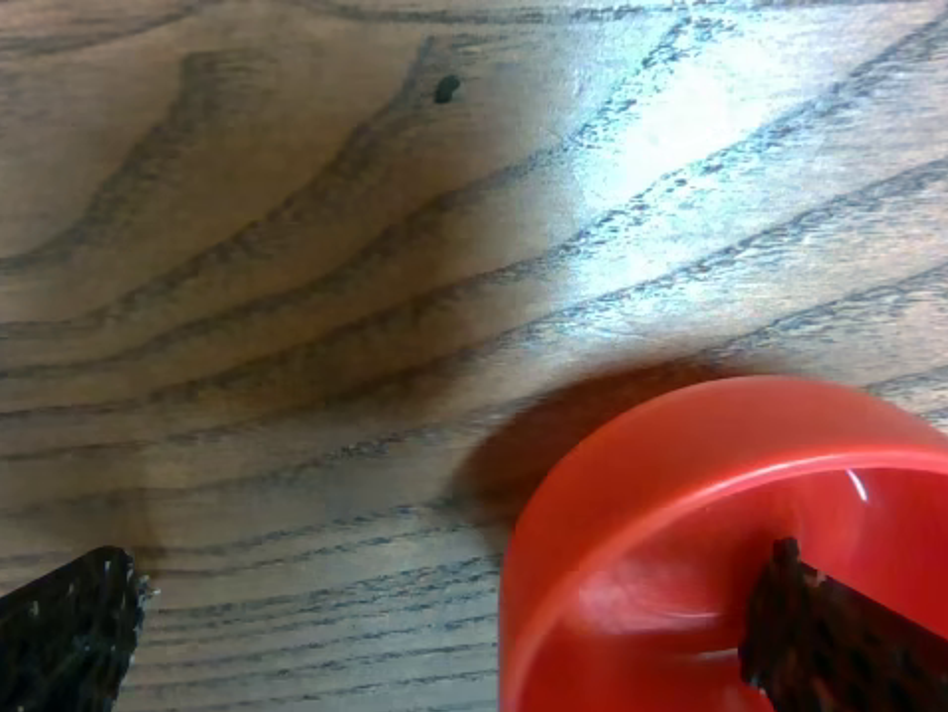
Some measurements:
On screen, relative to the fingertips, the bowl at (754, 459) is higher.
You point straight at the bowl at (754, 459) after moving 31 mm right and 35 mm up.
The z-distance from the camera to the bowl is 64 mm.
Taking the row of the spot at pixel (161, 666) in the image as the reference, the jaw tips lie above it.
